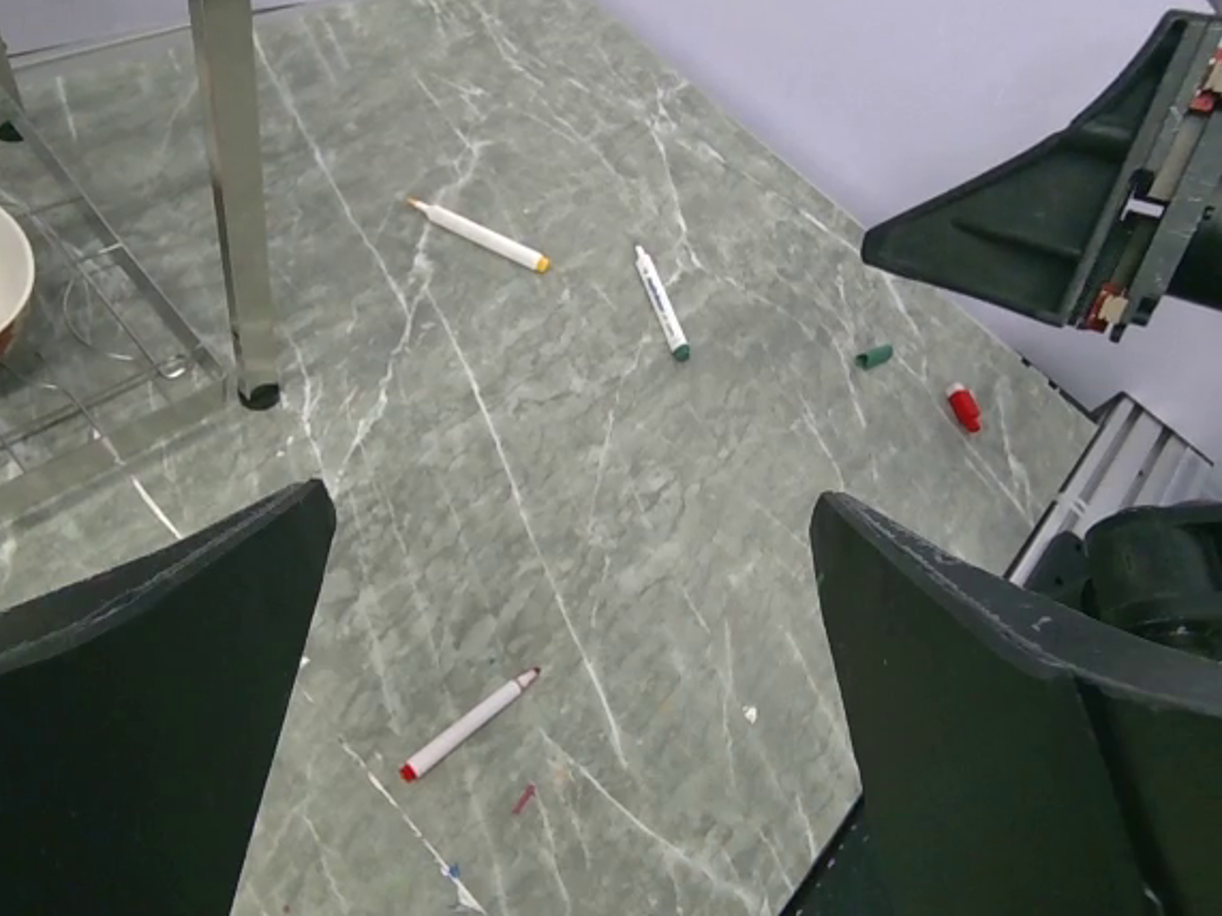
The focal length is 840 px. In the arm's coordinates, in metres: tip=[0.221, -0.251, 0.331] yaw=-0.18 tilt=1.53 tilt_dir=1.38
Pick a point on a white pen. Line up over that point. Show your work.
White pen: at (512, 690)
Where the gripper would land: (397, 833)
Error right in the picture: about 0.047 m
Error up in the picture: about 0.070 m
Picture right, in the arm's axes = (cos(yaw), sin(yaw)) = (cos(-0.18), sin(-0.18)) = (0.984, -0.179)
Picture up, in the arm's axes = (-sin(yaw), cos(yaw)) = (0.179, 0.984)
Move = error right * picture right + error up * picture up = 0.047 * (0.984, -0.179) + 0.070 * (0.179, 0.984) = (0.059, 0.060) m
Target = tip + move = (0.221, -0.251) + (0.059, 0.060) = (0.280, -0.191) m
Length of the move = sqrt(0.059^2 + 0.060^2) = 0.084 m
Lined up to begin with (within 0.02 m)? 0.084 >= 0.02, so no
